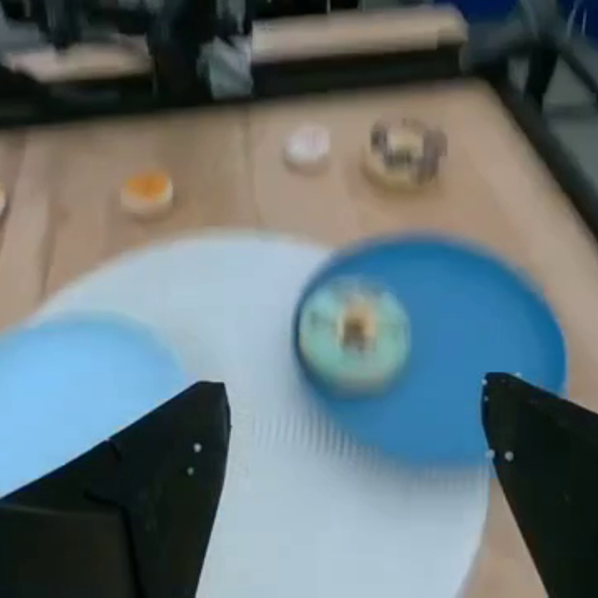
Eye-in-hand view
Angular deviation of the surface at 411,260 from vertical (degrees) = 62
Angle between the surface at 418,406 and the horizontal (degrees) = 13
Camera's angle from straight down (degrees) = 37
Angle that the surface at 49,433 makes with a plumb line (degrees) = 89
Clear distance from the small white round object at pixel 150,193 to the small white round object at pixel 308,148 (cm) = 12.1
